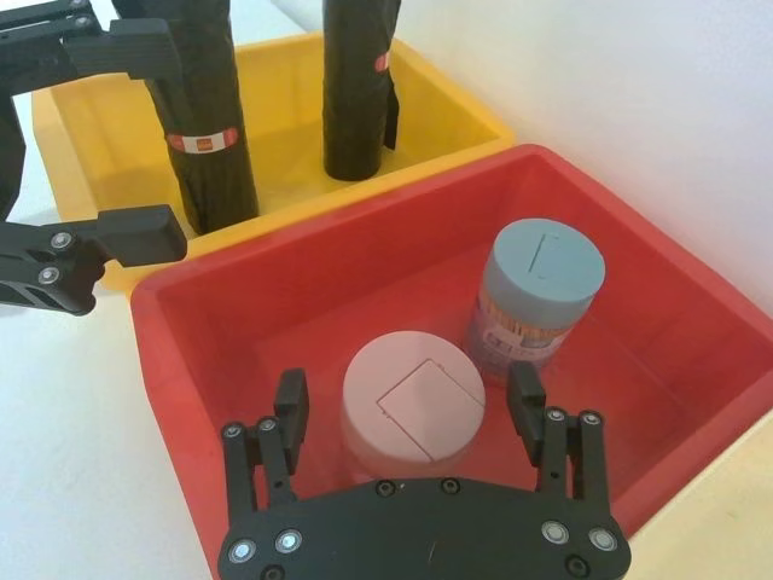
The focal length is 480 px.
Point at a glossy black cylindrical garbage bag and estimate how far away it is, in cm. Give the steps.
Location: (360, 105)
Edge pixels: (324, 90), (394, 90)
Size in pixels = 394 - 324 = 70 px
Real size ≈ 4.6 cm
Depth = focal length · real size / size in pixels = 480 · 4.6 / 70 = 31.5 cm
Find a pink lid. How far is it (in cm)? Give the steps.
Location: (414, 395)
Edge pixels: (343, 404), (483, 404)
Size in pixels = 483 - 343 = 140 px
Real size ≈ 4.7 cm
Depth = focal length · real size / size in pixels = 480 · 4.7 / 140 = 16.1 cm
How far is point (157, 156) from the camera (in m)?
0.337
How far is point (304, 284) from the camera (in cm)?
24.3
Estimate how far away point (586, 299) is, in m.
0.191
